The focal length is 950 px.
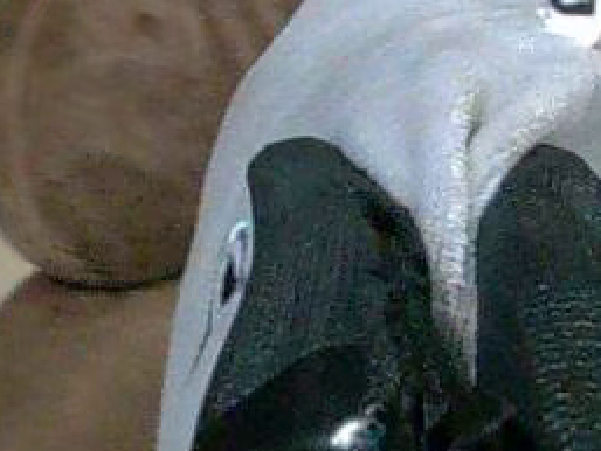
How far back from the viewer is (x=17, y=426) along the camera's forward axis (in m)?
0.65

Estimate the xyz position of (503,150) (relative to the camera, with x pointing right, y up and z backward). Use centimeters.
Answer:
(1.8, 0.7, -8.4)

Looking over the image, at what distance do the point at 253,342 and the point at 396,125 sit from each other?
3.3cm

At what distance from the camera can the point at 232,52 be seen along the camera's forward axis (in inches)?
25.75

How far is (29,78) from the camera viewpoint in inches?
24.54

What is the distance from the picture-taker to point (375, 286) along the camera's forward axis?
6.7cm

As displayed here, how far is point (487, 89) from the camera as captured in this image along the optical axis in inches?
3.57

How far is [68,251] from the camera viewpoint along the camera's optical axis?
2.252 feet

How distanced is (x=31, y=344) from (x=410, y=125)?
65.4 centimetres

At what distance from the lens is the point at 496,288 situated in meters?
0.07

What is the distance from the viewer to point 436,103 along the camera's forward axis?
9.0 centimetres

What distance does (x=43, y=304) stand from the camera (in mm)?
733

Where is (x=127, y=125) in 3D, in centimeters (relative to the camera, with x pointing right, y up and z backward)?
(-11.6, 6.8, -64.8)

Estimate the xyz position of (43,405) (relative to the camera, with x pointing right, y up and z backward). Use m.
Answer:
(-0.168, -0.116, -0.658)

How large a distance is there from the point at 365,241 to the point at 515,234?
0.47 inches
